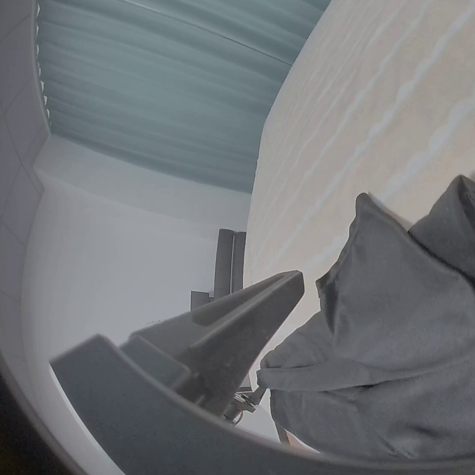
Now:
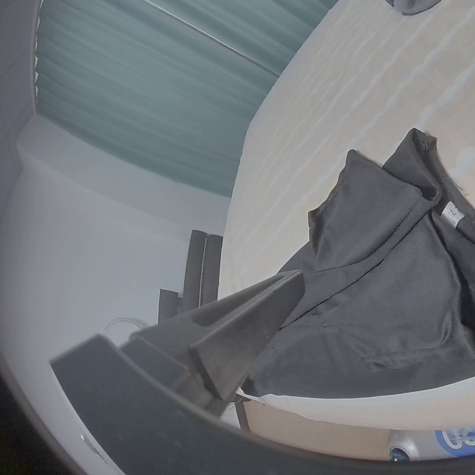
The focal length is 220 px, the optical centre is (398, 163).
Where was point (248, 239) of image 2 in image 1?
[264, 270]
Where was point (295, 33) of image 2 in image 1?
[305, 18]
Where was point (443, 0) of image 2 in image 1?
out of view
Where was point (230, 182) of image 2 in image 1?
[253, 178]
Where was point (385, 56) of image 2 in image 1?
[419, 49]
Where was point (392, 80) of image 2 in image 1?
[437, 95]
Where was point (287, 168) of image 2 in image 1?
[296, 201]
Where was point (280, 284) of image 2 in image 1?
on the gripper
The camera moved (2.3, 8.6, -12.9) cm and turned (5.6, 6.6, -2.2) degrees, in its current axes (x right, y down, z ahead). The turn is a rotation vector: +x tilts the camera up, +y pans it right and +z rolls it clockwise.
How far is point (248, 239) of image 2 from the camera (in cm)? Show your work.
Same point in image 1: (264, 270)
Lens distortion: too large to triangulate
Depth: about 53.2 cm
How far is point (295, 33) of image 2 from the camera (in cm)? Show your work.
Same point in image 1: (305, 18)
Lens distortion: too large to triangulate
Depth: about 130.1 cm
